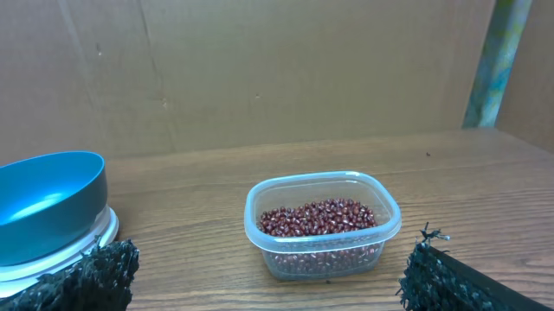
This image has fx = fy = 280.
Sideways distance, fingertips to the white scale seen at column 20, row 275? Tell me briefly.
0.26m left or so.
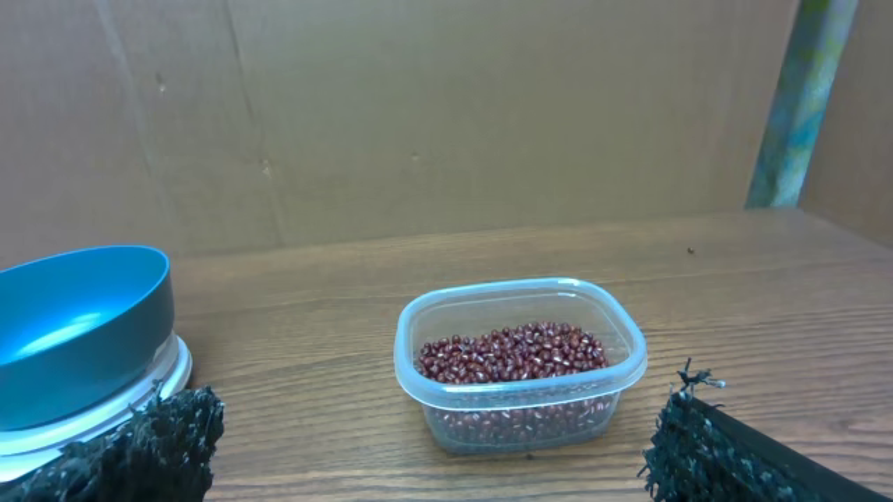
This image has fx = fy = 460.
Sideways distance, fingertips to the white scale seen at column 29, row 445? Tell me briefly.
0.26m left or so.
